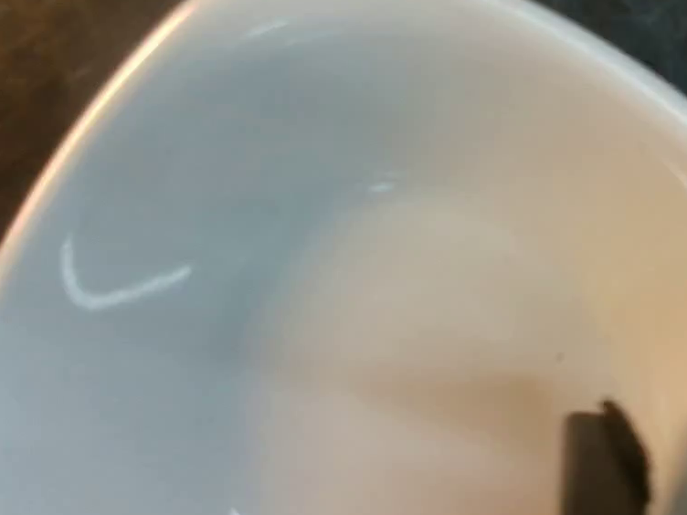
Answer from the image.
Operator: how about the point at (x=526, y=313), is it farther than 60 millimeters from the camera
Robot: Yes
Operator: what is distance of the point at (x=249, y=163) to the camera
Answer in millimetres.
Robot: 139 millimeters
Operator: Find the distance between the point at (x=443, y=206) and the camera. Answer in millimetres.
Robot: 137 millimeters
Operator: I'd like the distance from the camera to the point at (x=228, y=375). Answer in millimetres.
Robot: 151 millimeters
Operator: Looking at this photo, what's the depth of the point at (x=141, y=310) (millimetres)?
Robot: 147 millimeters
